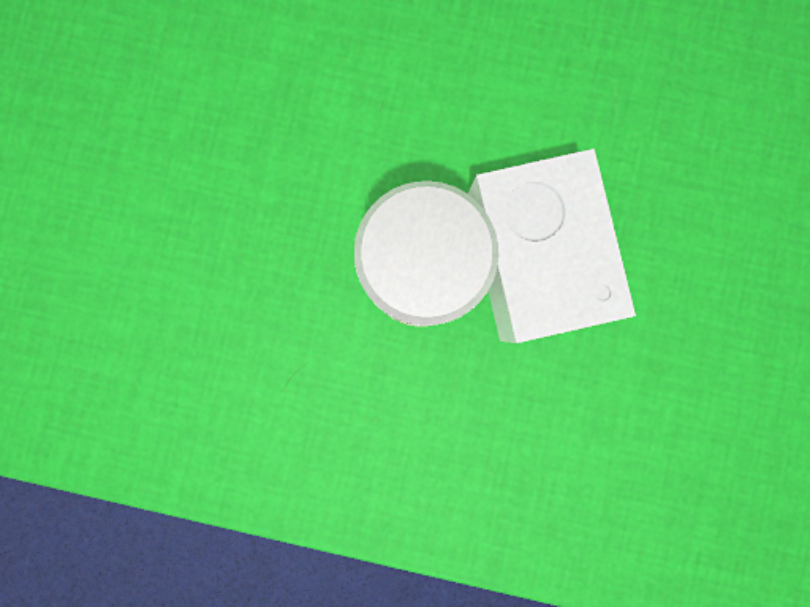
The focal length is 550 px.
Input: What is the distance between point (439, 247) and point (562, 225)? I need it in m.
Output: 0.097
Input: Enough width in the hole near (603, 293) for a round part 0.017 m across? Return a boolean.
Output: false
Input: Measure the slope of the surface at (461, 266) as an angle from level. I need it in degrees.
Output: 0
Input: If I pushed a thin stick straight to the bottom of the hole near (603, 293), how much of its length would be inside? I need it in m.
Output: 0.003
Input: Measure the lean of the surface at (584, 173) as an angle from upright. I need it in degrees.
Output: 90
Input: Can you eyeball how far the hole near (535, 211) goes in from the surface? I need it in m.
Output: 0.006
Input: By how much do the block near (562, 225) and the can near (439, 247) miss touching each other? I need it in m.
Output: 0.007
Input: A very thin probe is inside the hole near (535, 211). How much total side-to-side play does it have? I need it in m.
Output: 0.037
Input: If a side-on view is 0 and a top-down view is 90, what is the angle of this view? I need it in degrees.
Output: 87
